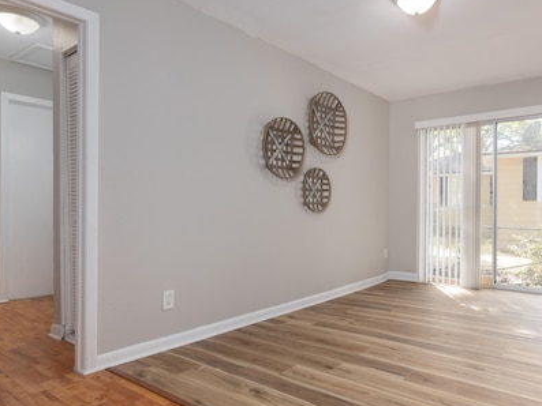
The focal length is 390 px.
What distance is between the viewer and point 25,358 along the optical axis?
2681 millimetres

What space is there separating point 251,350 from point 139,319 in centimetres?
75

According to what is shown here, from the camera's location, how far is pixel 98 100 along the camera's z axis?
2437mm

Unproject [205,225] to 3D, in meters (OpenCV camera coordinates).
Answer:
(-0.47, 0.17, 2.99)

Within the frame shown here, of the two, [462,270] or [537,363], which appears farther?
[462,270]

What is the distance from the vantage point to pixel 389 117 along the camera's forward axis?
5.13 meters

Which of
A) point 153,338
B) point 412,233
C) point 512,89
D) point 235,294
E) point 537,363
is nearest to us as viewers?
point 537,363

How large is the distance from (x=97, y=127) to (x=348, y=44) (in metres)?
2.20

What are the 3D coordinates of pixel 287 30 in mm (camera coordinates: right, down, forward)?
(156, -1429, 3236)

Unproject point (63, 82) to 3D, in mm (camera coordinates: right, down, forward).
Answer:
(-1482, -879, 3077)

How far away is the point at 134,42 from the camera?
2612 millimetres

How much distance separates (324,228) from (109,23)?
2.54m

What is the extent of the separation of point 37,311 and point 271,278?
224cm

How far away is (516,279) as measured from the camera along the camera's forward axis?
4.42 metres

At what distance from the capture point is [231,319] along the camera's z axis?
3.13m

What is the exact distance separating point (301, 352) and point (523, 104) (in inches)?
144

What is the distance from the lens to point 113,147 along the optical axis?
2511 millimetres

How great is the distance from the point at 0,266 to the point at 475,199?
5174 mm

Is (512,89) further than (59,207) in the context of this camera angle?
Yes

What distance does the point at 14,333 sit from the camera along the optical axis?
3.24 m

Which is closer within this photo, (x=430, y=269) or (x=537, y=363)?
(x=537, y=363)

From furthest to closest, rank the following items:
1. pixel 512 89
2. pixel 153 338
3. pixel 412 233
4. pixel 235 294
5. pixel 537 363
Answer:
pixel 412 233, pixel 512 89, pixel 235 294, pixel 153 338, pixel 537 363

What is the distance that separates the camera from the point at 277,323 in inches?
129
